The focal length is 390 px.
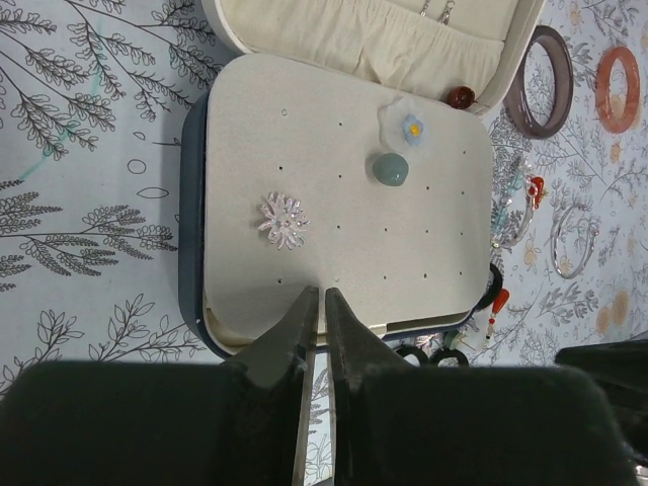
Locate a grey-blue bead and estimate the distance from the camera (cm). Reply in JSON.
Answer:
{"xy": [390, 168], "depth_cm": 16.1}

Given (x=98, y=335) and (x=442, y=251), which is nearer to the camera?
(x=98, y=335)

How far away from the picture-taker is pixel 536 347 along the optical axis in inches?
12.66

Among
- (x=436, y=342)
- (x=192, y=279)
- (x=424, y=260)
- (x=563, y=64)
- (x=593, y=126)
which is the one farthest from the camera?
(x=593, y=126)

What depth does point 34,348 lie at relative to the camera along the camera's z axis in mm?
135

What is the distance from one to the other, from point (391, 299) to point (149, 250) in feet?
0.336

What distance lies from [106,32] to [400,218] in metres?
0.133

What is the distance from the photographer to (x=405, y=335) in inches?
7.27

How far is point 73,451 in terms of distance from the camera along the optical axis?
0.030 meters

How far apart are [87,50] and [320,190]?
0.312ft

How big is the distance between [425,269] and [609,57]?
12.21 inches

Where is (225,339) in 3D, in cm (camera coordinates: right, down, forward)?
(-3.6, 3.2, 13.8)

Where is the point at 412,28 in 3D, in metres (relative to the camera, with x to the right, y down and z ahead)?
(0.039, -0.098, 0.175)

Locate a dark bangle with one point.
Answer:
(547, 68)

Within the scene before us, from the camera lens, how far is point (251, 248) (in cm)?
13.8

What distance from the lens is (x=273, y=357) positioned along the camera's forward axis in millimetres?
83

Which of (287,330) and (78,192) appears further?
(78,192)

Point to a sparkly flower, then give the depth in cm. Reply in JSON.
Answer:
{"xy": [285, 222], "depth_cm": 14.4}

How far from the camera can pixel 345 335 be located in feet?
0.321

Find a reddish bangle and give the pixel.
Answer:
[618, 90]

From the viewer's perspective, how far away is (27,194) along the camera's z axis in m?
0.130
